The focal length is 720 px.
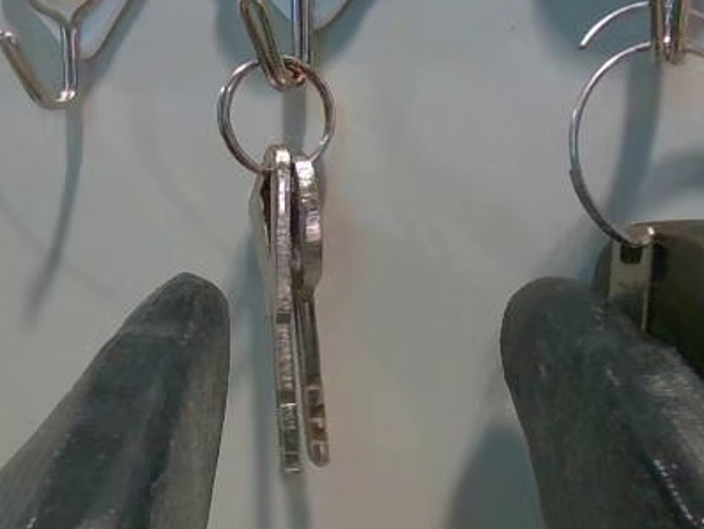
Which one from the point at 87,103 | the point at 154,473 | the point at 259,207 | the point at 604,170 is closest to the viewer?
the point at 154,473

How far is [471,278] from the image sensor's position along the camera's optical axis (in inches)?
4.57

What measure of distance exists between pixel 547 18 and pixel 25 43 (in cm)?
12.4

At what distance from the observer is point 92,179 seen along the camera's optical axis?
160mm

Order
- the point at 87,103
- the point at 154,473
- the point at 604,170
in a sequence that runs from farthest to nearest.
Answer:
the point at 87,103 > the point at 604,170 > the point at 154,473

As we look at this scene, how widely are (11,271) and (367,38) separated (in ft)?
0.366

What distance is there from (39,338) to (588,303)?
136 millimetres

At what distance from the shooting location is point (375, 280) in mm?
125

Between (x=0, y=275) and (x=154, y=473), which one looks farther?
(x=0, y=275)

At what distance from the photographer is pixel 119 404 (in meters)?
0.066

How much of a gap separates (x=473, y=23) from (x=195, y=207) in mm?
66

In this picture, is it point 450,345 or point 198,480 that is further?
point 450,345

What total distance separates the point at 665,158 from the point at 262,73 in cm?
7.1

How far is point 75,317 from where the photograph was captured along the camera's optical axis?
0.547 ft

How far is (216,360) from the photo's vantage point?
0.087 m

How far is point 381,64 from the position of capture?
0.123 metres

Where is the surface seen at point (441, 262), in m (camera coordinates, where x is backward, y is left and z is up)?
(-0.119, -0.015, 0.000)

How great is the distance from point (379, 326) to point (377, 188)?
0.079ft

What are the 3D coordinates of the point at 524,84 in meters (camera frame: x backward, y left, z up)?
(-0.111, -0.026, 0.028)

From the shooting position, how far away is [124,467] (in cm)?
6.0

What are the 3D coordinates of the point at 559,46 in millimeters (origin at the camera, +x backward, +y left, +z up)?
(-109, -31, 33)

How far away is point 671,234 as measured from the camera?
0.289 feet

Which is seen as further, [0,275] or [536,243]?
[0,275]
